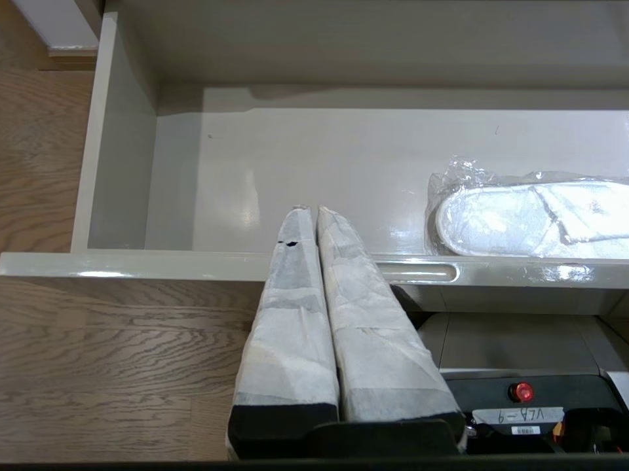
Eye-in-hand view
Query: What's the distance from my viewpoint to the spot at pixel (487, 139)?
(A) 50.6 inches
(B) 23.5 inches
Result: B
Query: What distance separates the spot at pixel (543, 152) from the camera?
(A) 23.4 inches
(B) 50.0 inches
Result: A
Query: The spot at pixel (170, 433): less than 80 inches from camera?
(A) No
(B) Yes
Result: B
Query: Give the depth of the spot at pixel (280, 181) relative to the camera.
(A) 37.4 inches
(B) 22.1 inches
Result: B
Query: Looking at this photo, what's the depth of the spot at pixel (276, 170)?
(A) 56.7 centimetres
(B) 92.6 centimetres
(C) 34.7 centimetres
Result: A
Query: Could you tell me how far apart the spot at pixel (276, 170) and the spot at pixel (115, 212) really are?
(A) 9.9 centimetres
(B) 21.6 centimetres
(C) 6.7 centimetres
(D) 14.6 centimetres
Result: B
